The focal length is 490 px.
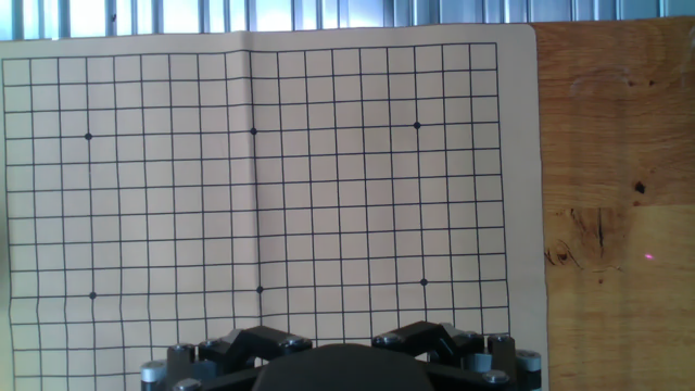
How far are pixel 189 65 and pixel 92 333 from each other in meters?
0.243

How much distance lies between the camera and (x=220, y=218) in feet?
1.382

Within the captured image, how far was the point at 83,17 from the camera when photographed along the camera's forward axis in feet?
1.392

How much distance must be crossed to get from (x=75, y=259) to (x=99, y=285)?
0.099 feet

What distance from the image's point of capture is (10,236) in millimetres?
419

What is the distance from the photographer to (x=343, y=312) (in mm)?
423

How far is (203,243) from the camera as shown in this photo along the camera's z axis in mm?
421

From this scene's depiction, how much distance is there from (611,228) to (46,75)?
0.506m

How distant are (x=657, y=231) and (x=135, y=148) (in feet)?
1.502

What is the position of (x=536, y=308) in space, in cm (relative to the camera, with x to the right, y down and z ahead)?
(16.2, 10.2, 42.8)

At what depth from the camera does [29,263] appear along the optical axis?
1.377 feet

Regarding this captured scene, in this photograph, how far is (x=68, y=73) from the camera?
1.382ft

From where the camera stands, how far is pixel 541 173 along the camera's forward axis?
42.9 centimetres

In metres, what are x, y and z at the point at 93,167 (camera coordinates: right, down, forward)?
(-0.219, -0.020, 0.421)

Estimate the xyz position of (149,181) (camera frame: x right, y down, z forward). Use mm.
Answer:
(-172, -8, 421)

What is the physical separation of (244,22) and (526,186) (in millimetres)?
283

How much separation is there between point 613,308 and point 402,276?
7.32 inches

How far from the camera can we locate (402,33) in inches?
16.73
